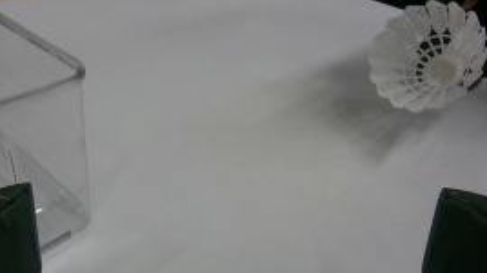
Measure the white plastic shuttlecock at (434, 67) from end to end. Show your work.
Real span ≈ 6.4 cm
Edges: (404, 11), (451, 99)
Span in the image = √((451 − 404)² + (99 − 11)²) = 100 px
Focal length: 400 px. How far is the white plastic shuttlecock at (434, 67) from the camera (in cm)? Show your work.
Distance from the camera = focal length × real span / span in the image = 400 × 6.4 / 100 = 25.6 cm
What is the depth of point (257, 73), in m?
0.34
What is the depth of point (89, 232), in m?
0.19
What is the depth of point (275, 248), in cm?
19.5
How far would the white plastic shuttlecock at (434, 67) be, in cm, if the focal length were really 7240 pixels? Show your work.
Distance from the camera = focal length × real span / span in the image = 7240 × 6.4 / 100 = 463.4 cm
